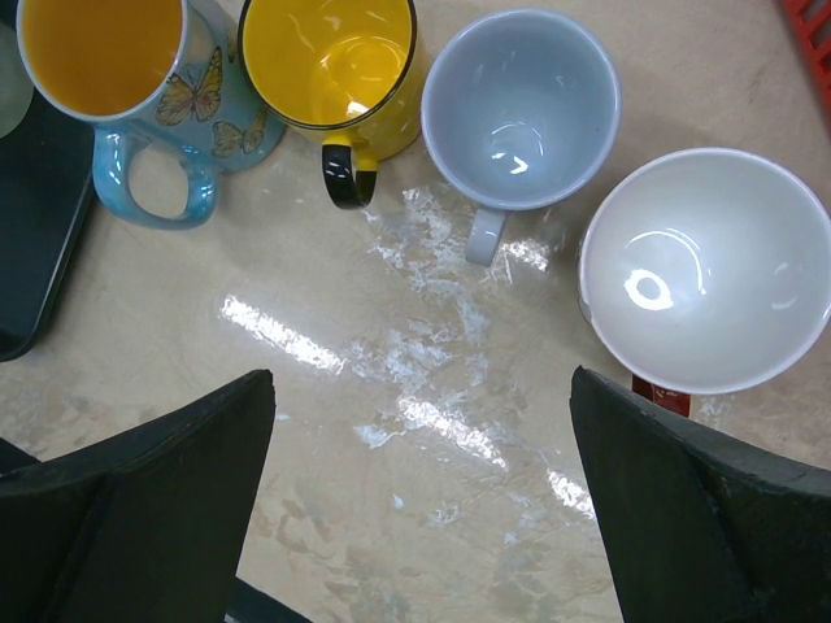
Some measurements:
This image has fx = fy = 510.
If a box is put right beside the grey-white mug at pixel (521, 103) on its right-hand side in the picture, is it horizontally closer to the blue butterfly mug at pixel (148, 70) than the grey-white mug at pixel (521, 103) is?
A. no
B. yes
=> A
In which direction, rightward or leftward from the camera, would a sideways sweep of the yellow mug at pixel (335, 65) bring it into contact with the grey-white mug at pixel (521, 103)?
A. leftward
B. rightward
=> B
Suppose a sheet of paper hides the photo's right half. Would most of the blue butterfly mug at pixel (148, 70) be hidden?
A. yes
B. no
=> B
